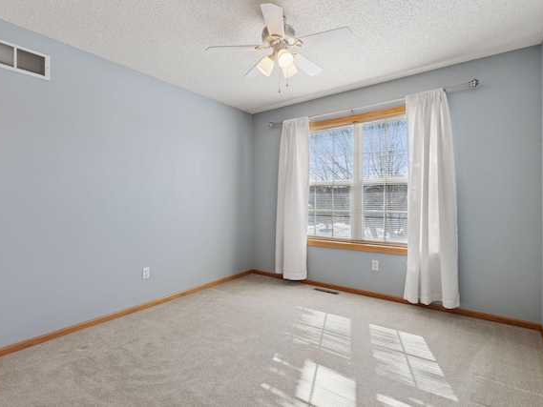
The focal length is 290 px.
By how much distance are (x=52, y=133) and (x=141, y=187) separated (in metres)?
0.92

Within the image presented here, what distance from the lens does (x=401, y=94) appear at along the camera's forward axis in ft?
10.8

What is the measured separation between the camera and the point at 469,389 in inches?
70.2

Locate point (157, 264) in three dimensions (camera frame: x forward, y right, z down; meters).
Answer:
(3.38, -1.29, 0.70)

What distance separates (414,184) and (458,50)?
1.29 m

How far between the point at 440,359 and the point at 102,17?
11.7 ft

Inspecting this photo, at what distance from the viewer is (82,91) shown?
2.73 metres

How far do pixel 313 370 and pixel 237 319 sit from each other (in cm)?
106

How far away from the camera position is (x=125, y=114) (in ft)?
10.1

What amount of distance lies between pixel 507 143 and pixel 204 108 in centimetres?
338

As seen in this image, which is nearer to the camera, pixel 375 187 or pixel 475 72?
pixel 475 72

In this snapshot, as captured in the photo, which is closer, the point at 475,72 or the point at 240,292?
the point at 475,72

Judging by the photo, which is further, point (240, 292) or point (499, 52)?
point (240, 292)

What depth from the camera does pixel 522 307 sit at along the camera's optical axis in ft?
8.60

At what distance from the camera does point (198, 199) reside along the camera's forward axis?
385 centimetres

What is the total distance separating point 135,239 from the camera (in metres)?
3.17

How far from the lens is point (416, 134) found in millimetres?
3069

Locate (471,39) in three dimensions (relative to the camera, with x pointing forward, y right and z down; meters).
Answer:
(2.50, 1.73, -1.41)

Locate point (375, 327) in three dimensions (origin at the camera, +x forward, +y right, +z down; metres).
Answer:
(2.70, 0.96, 1.14)

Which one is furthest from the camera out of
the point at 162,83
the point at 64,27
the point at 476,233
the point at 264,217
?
the point at 264,217

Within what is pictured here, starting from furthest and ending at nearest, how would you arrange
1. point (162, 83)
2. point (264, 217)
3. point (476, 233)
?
point (264, 217) > point (162, 83) > point (476, 233)

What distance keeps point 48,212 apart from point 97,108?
1.06 metres

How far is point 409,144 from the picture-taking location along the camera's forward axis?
3.13m
